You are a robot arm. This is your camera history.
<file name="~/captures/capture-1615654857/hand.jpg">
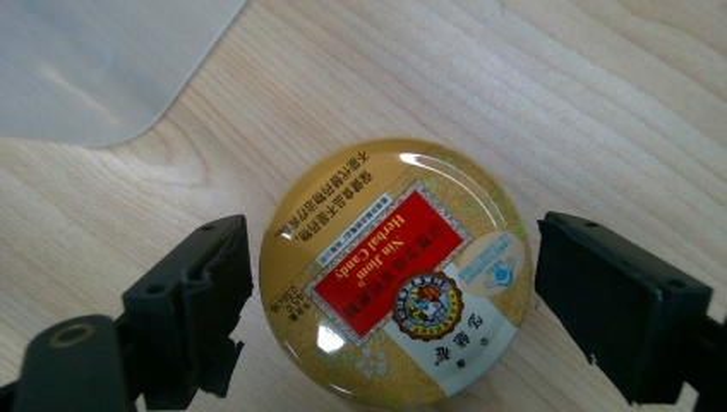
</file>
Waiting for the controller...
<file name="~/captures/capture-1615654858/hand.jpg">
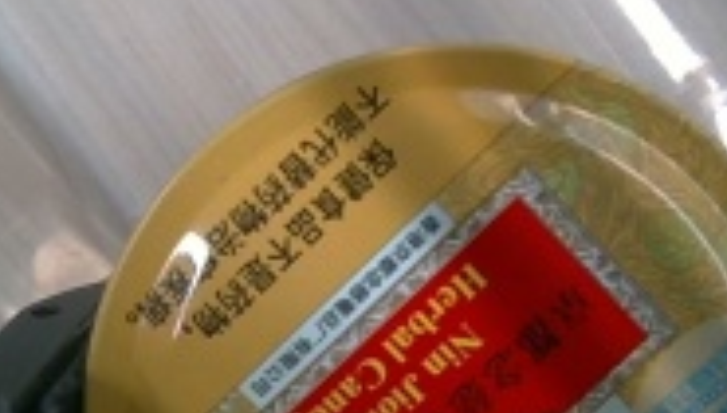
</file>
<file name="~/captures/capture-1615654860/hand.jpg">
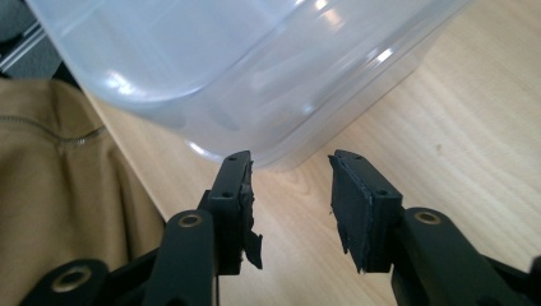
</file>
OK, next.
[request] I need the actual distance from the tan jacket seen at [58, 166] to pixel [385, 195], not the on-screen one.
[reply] about 313 millimeters
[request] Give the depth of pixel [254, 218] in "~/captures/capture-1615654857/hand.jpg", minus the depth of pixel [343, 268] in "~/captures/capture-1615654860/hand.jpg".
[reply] -98 millimeters
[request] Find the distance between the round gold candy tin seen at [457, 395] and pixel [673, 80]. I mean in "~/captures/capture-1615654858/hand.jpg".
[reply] about 104 millimeters
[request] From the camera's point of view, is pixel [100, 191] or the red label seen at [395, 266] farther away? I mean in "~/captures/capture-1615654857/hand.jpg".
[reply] pixel [100, 191]
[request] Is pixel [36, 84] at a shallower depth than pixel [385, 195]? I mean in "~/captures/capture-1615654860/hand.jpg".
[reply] no
